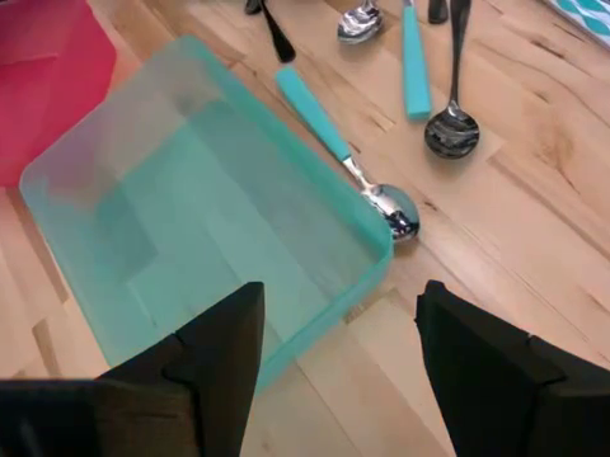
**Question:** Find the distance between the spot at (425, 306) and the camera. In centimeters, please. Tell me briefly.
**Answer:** Close to 10.3 cm.

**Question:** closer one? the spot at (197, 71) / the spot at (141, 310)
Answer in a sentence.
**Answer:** The spot at (141, 310) is the nearer one.

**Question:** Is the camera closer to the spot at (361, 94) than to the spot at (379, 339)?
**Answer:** No.

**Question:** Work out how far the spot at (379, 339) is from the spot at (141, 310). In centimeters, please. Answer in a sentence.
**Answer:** It's about 19.0 cm.

